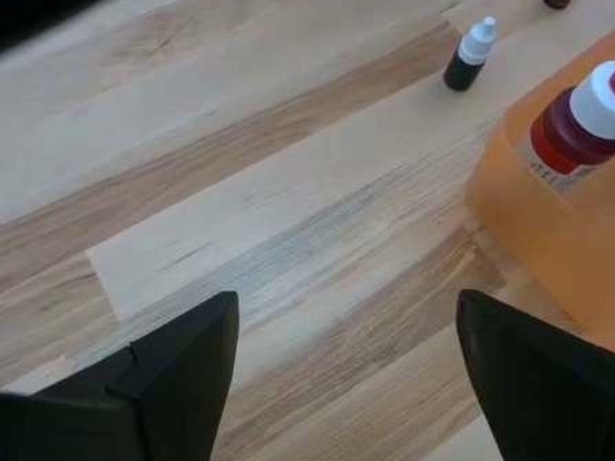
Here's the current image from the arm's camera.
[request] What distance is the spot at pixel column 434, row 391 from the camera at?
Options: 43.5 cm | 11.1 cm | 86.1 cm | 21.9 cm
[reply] 21.9 cm
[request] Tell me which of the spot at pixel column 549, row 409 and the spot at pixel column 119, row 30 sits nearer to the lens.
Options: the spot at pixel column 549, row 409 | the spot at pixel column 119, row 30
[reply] the spot at pixel column 549, row 409
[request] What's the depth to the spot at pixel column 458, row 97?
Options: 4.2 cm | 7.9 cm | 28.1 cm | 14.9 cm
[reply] 28.1 cm
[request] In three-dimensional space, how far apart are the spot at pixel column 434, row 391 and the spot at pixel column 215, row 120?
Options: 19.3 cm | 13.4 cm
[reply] 19.3 cm
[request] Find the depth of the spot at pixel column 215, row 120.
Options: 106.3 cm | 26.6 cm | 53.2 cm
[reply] 26.6 cm
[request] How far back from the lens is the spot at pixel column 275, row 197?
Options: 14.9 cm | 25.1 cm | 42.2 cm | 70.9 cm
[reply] 25.1 cm
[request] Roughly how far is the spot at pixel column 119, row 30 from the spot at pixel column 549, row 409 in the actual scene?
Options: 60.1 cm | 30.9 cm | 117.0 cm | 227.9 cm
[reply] 30.9 cm
